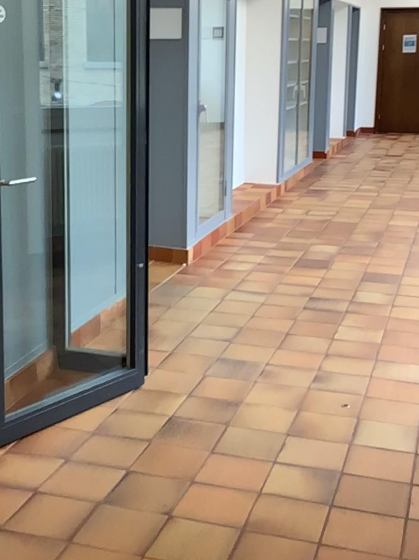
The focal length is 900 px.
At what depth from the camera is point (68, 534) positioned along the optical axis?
2.94 m

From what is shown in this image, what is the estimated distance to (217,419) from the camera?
150 inches

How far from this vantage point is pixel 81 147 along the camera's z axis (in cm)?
428

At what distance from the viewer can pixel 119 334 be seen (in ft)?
15.3

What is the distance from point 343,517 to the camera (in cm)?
310

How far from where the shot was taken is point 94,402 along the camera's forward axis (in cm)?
393

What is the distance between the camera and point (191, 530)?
299cm

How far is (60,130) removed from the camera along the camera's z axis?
4.12 meters

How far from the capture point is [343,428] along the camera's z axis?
12.4 feet
